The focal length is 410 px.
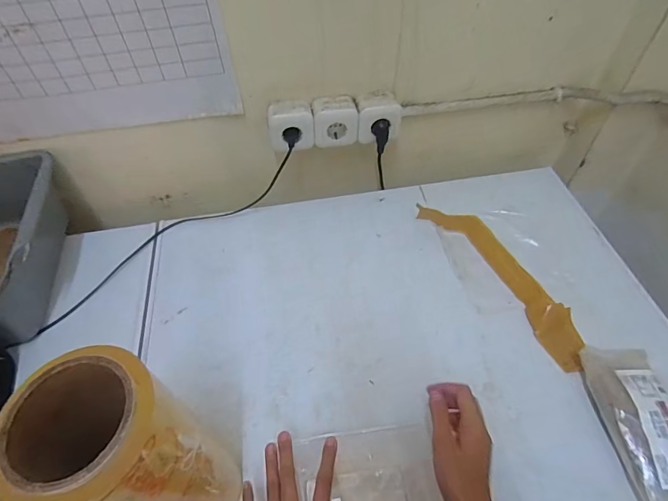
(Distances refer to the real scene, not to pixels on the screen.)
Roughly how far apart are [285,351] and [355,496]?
22.8 cm

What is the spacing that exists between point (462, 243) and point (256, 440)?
1.547ft

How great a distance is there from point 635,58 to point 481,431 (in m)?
0.718

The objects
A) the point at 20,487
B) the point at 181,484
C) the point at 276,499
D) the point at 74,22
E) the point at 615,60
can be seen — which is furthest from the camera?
the point at 615,60

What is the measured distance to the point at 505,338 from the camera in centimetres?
63.9

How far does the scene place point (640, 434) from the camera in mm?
526

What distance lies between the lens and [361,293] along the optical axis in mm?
692

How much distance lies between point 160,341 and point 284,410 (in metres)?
0.227

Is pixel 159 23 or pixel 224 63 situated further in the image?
pixel 224 63

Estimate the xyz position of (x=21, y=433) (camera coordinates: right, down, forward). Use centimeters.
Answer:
(-21.6, 12.5, 28.9)

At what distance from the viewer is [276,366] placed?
624 mm

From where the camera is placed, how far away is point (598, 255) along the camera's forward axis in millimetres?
724

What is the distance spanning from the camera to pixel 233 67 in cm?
67.2

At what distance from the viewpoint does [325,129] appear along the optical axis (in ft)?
2.459

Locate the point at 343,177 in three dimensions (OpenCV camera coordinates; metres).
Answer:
(0.020, -0.166, 0.923)

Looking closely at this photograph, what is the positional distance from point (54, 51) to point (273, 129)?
349 millimetres

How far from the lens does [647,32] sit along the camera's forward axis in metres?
0.701

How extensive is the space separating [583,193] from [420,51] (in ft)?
2.387

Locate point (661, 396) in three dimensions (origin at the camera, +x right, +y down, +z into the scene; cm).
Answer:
(42.0, 18.5, 54.7)

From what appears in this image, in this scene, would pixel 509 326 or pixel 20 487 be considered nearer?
pixel 20 487

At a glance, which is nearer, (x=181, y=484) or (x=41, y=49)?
(x=181, y=484)

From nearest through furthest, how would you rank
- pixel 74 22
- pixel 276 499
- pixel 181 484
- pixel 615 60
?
pixel 181 484 → pixel 276 499 → pixel 74 22 → pixel 615 60

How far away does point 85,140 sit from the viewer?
741 mm
